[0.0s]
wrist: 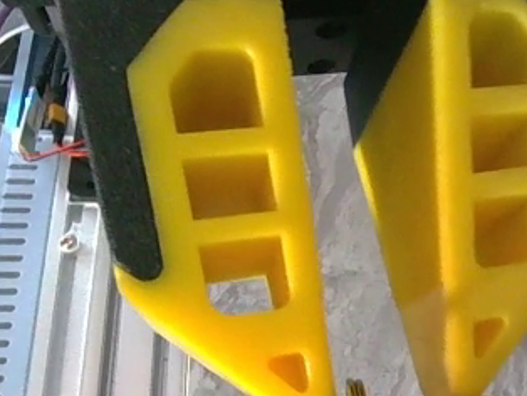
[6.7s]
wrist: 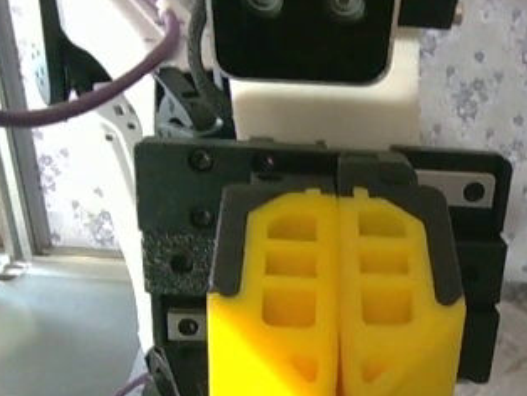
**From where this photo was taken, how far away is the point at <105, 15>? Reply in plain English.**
42.6 cm from the camera.

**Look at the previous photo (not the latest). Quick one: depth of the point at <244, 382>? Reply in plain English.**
The point at <244, 382> sits about 8.7 cm away.

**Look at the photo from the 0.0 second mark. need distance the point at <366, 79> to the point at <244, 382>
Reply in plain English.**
Looks like 6.6 cm.

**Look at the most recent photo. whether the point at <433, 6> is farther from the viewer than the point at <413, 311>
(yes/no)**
Yes

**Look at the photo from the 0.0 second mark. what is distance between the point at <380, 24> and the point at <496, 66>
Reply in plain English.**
Roughly 2.6 cm.

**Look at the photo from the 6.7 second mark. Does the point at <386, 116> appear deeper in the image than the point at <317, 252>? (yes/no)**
Yes

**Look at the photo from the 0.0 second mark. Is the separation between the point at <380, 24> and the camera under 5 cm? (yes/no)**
No

